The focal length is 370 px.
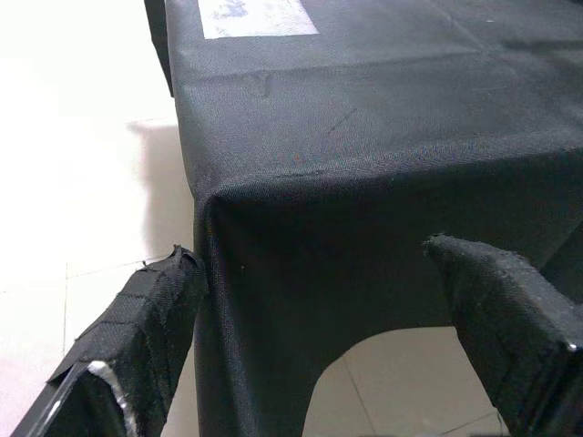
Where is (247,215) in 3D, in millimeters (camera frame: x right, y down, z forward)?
(-17, -2, 128)

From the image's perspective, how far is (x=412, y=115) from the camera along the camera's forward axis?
0.165m

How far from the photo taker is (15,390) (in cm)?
71.4

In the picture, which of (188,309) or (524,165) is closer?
(188,309)

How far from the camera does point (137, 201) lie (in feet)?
3.421

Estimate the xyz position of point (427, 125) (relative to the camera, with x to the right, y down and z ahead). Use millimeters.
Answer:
(57, -41, 160)

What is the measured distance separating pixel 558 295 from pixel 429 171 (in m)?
0.082

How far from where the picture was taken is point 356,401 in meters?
0.765

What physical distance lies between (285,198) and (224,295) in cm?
3.9

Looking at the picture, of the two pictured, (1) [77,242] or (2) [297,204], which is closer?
(2) [297,204]

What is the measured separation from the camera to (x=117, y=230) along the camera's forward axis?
38.48 inches

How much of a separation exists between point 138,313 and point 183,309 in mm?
19

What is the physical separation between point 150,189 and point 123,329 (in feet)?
3.580

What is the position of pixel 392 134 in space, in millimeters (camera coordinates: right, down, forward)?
(40, -36, 153)

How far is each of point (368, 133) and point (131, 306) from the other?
115 millimetres

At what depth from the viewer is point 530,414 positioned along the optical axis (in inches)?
2.56

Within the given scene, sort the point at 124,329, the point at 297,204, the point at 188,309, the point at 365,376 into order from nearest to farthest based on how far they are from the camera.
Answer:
the point at 124,329 → the point at 188,309 → the point at 297,204 → the point at 365,376

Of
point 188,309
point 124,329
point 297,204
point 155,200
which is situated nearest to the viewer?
point 124,329

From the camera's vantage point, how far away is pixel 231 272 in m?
0.129

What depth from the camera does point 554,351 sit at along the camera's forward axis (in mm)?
60

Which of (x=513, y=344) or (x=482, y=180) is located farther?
(x=482, y=180)

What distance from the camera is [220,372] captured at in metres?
0.130
